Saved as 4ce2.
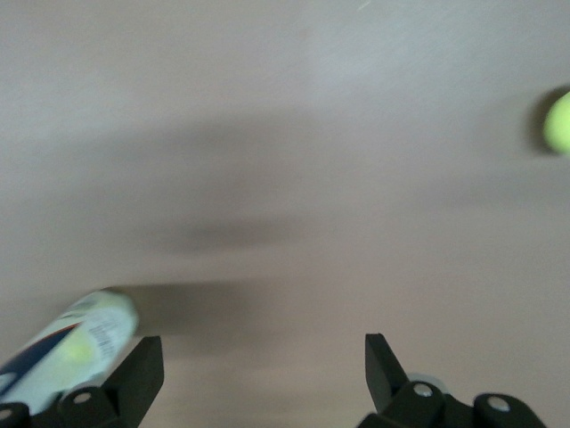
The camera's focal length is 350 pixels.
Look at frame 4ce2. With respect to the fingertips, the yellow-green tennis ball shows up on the right side of the frame.
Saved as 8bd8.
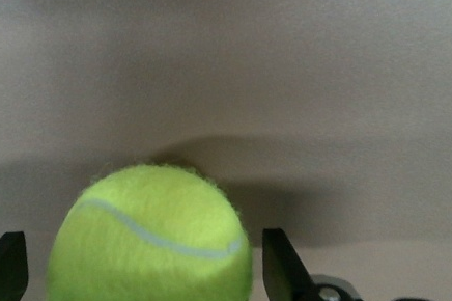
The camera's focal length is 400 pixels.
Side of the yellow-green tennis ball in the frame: left.
